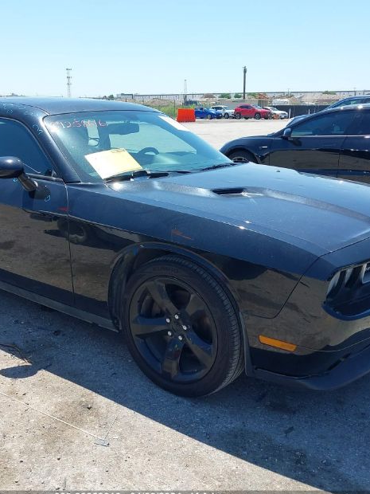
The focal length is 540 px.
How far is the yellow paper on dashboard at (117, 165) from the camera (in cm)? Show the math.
Edge pixels: (84, 156), (143, 168)
Physical span: about 38.3 cm
Apparent span = sqrt((143 - 84)^2 + (168 - 156)^2) = 60 px
Distance = focal length * physical span / apparent span = 540 * 38.3 / 60 = 344.7 cm
